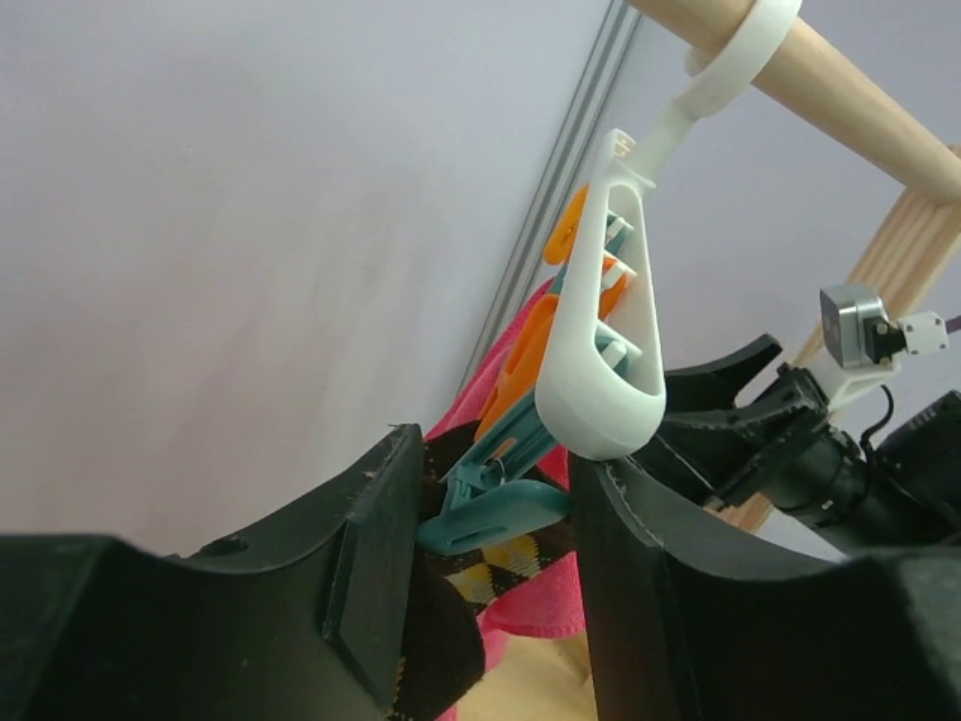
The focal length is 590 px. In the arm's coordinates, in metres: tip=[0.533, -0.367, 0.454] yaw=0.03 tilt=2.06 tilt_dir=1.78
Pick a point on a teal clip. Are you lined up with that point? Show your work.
Teal clip: at (488, 518)
Spot straight below the gripper: (491, 436)
Error right in the picture ≈ 0.002 m
Error up in the picture ≈ -0.020 m
Picture right, in the arm's axes = (cos(yaw), sin(yaw)) = (cos(0.03), sin(0.03)) = (1.000, 0.030)
Picture up, in the arm's axes = (-sin(yaw), cos(yaw)) = (-0.030, 1.000)
Move = error right · picture right + error up · picture up = 0.002 · (1.000, 0.030) + (-0.020) · (-0.030, 1.000) = (0.003, -0.020) m
New position = tip + move = (0.533, -0.367) + (0.003, -0.020) = (0.536, -0.387) m
Distance to move = √(0.003² + (-0.020)²) = 0.02022 m
Lined up (within 0.02 m)? 0.02022 ≥ 0.02, so no
